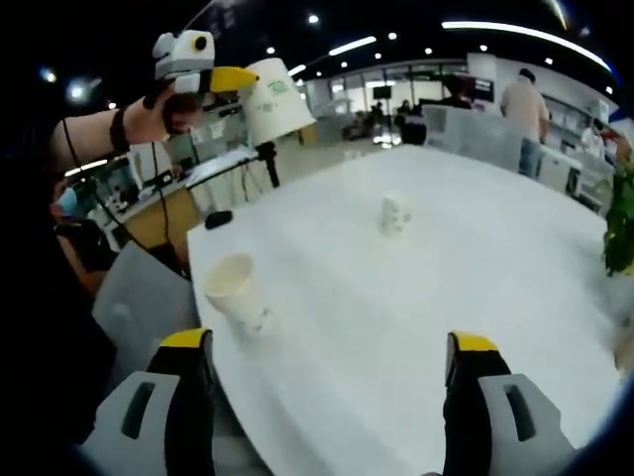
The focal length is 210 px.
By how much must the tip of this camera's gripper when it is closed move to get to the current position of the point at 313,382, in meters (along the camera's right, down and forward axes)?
(-0.028, 0.107, 0.075)

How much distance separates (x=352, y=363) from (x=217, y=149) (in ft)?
18.93

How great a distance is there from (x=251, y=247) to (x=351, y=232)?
0.733 ft

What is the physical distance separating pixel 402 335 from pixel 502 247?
11.56 inches

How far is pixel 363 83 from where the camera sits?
4094 mm

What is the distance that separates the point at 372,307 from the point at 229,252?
0.34 metres

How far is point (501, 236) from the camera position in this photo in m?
0.34

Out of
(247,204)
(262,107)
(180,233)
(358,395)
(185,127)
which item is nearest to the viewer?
(262,107)

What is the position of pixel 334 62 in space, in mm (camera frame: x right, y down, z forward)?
(159, -4540, 3917)

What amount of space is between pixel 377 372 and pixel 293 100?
0.30 m

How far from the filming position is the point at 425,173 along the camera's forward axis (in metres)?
0.68

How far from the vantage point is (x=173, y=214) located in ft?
5.12

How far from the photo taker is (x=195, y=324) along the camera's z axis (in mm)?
303

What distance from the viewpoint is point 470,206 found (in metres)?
0.46

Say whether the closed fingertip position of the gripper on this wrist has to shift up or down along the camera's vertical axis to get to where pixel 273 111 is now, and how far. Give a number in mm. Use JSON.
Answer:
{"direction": "up", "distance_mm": 173}

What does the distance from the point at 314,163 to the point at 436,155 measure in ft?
10.81

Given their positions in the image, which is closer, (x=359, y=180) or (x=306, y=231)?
(x=306, y=231)

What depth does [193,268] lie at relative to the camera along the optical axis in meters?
0.42

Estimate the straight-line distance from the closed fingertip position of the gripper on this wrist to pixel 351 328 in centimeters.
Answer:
14.4

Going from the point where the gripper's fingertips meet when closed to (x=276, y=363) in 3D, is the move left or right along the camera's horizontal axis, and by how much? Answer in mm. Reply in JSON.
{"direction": "left", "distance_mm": 76}

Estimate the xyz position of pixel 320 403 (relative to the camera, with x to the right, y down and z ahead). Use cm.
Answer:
(-0.8, 17.7, 18.0)

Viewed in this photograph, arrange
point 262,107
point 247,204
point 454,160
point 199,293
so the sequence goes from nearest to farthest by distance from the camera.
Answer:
point 262,107 < point 199,293 < point 247,204 < point 454,160

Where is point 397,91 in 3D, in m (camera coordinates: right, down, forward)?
(1.714, -3.682, 4.006)

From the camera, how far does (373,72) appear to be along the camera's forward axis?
3.85 metres

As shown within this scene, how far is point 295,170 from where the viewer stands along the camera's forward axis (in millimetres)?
3705

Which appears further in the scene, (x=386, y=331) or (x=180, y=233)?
(x=180, y=233)

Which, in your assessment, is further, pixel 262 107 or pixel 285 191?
pixel 285 191
